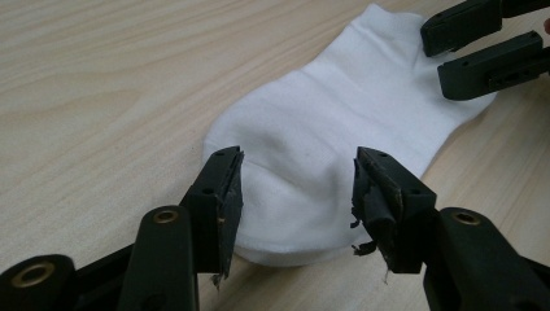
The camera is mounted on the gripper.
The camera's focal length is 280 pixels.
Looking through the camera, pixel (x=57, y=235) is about 10.0 centimeters away.
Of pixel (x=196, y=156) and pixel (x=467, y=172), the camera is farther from pixel (x=467, y=172).
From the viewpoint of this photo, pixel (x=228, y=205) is 7.8 centimeters away.
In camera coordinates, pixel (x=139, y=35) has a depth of 15.1 centimeters.
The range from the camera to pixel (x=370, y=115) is 14.1 centimeters.
